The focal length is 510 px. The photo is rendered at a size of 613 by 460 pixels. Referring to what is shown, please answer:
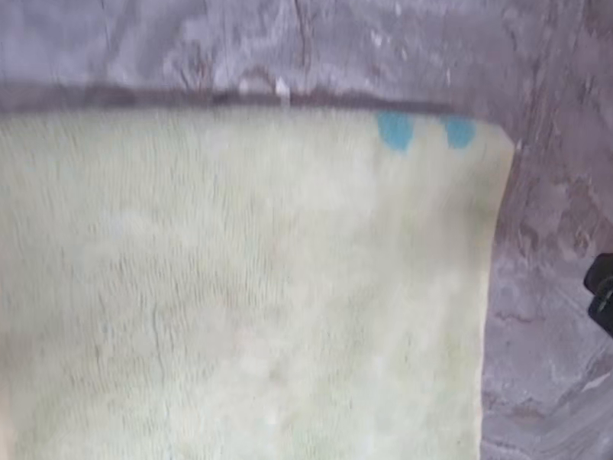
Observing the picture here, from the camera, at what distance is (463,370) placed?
28.6cm

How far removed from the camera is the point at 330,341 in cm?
21.2

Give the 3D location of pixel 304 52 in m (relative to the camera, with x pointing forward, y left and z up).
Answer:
(0.211, 0.004, 0.061)

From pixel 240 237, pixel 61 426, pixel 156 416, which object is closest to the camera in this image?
pixel 61 426

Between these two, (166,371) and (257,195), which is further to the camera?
(257,195)

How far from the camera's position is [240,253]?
0.586 feet

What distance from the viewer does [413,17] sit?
0.850 ft

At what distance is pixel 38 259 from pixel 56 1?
67 millimetres

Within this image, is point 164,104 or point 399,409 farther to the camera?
point 399,409

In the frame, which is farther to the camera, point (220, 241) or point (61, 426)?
point (220, 241)

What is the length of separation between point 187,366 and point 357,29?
14.7cm

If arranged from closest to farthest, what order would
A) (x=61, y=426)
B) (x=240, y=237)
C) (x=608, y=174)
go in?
(x=61, y=426), (x=240, y=237), (x=608, y=174)

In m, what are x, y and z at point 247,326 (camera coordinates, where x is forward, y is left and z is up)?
(0.183, 0.022, -0.033)

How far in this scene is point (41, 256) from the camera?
130mm

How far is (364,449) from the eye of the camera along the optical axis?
22.9 centimetres

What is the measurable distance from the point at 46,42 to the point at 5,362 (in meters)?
0.083

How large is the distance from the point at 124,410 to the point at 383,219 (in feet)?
0.434

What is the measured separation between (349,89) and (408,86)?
39mm

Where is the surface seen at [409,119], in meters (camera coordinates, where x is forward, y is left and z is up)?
(0.237, -0.039, 0.040)

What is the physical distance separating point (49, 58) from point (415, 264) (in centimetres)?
17.5

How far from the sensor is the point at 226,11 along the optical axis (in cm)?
18.4

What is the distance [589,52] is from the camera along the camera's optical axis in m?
0.393

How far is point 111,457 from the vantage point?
0.146m
